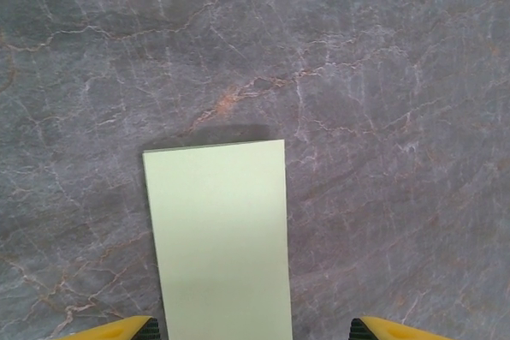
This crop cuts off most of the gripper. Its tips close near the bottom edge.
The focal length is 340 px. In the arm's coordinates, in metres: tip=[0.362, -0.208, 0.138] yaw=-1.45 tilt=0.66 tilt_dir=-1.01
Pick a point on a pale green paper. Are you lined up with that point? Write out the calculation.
Pale green paper: at (216, 196)
Going straight down, the gripper lands at: (131, 235)
Gap right in the image ≈ 0.052 m
Gap up in the image ≈ 0.019 m
Image right, in the arm's axes = (cos(yaw), sin(yaw)) = (cos(-1.45), sin(-1.45)) = (0.121, -0.993)
Image up, in the arm's axes = (-sin(yaw), cos(yaw)) = (0.993, 0.121)
Move = gap right · image right + gap up · image up = 0.052 · (0.121, -0.993) + 0.019 · (0.993, 0.121) = (0.025, -0.049) m
New position = tip + move = (0.362, -0.208) + (0.025, -0.049) = (0.387, -0.257) m
Length of the move = √(0.025² + (-0.049)²) = 0.055 m
Lined up (within 0.02 m)? 0.055 ≥ 0.02, so no
